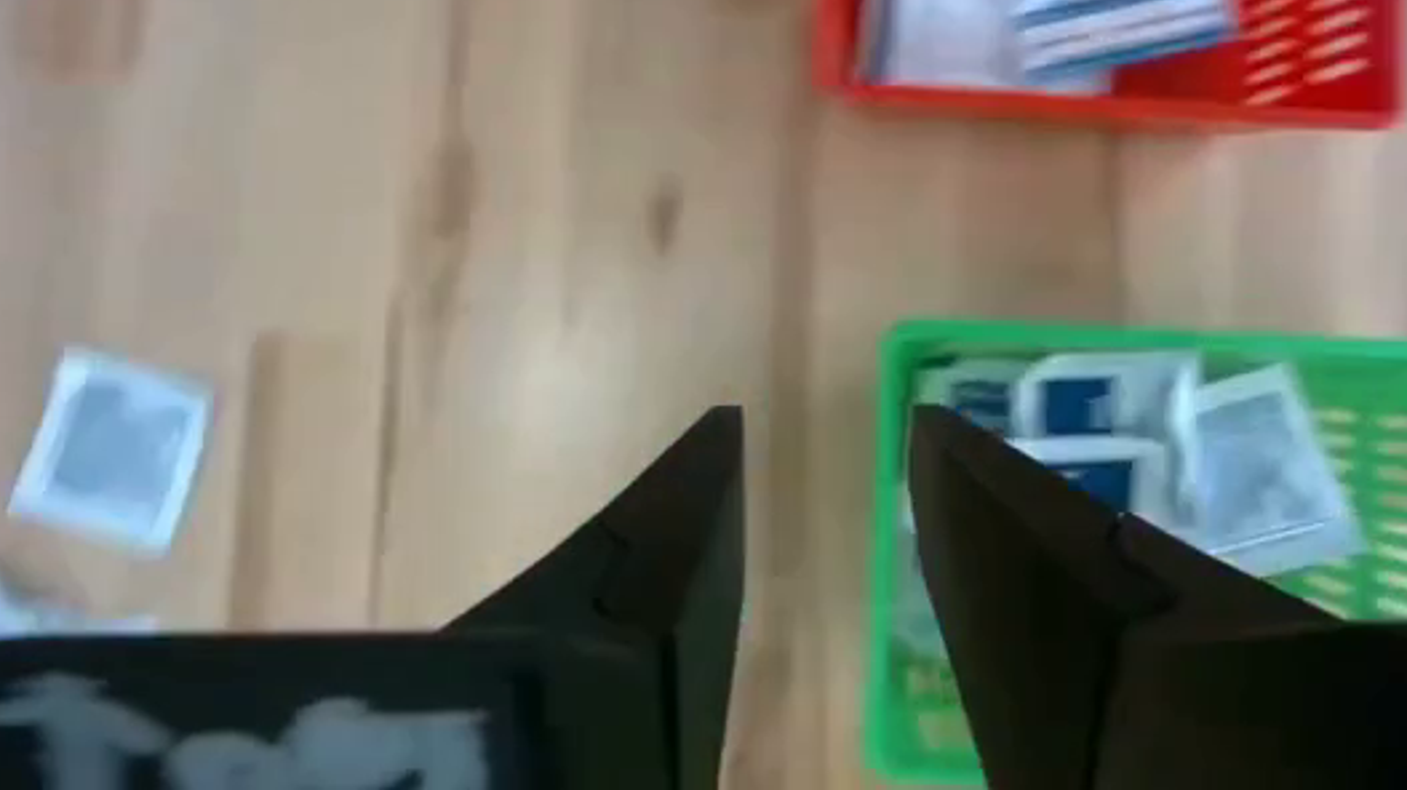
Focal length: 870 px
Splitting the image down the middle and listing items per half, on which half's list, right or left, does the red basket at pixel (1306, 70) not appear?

left

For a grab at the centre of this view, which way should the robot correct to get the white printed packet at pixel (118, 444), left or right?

left

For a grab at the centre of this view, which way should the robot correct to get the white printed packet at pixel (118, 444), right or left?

left

